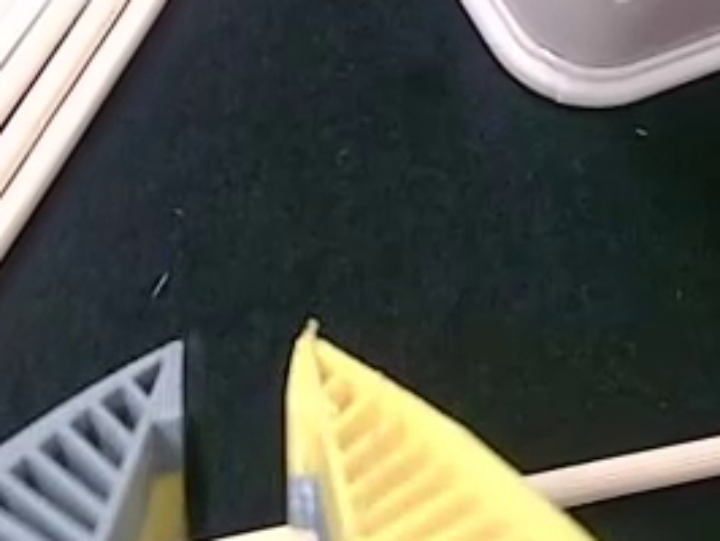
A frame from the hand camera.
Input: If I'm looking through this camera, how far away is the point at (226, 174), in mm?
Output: 211 mm
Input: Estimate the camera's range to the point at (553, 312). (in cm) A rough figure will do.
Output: 20 cm
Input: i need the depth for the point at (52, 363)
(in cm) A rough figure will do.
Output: 19 cm
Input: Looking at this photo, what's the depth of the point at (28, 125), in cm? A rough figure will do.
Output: 21 cm
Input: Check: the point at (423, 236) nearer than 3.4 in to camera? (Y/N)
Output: N
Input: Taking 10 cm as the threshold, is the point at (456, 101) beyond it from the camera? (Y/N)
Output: Y
